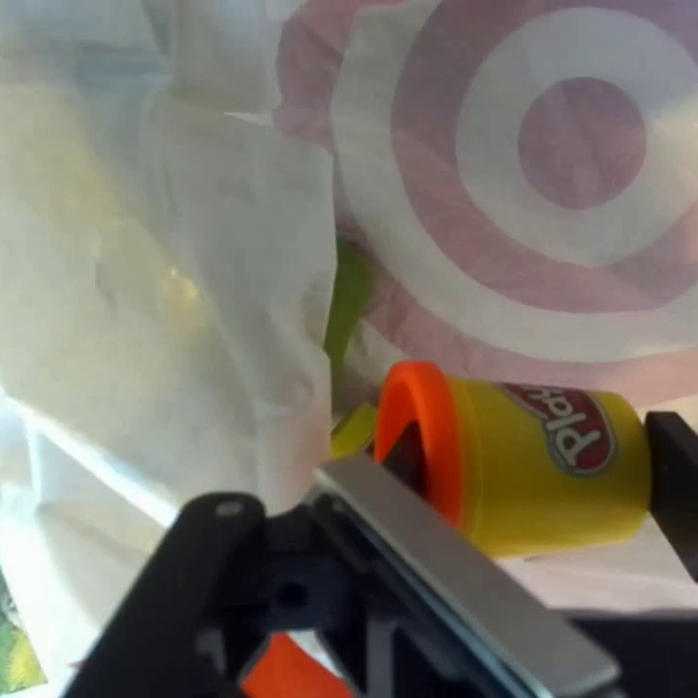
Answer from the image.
- Quick check: width of the label? Measure in cm. Digits only.
= 2.4
- Depth estimate for the label, please. Measure in cm. Digits only.
= 15.9
- What's the straight distance from the yellow can at <536, 457> over to the label at <571, 415>? Measure in cm. Digits only.
= 1.5
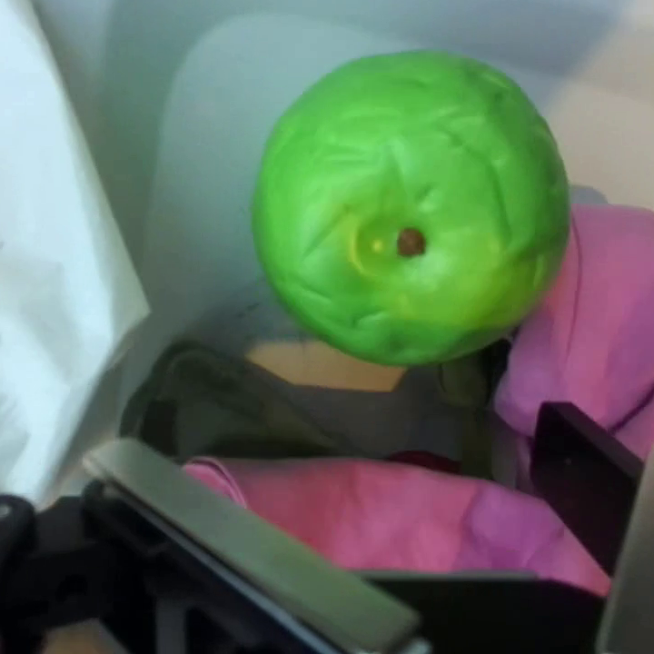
- Quick check: width of the round green ball-like fruit? Measure in cm. Digits only.
= 7.6
- Depth estimate for the round green ball-like fruit, please. Measure in cm. Digits only.
= 15.2
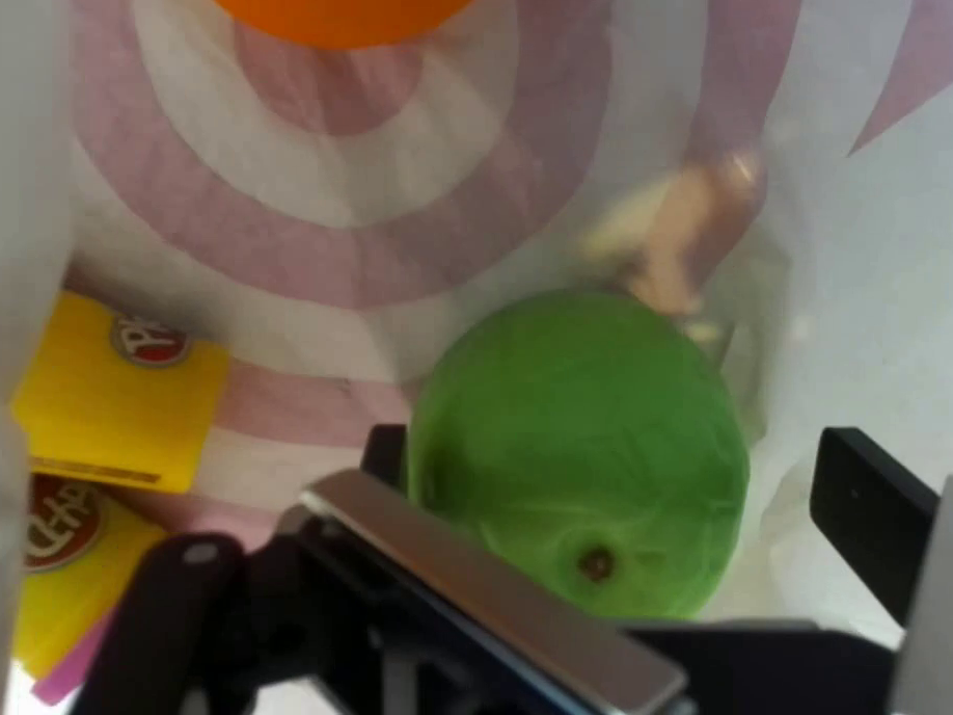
- Quick check: width of the yellow packet at <118, 394>? Measure in cm. Digits only.
= 4.0
- Depth estimate for the yellow packet at <118, 394>, please. Measure in cm. Digits only.
= 16.5
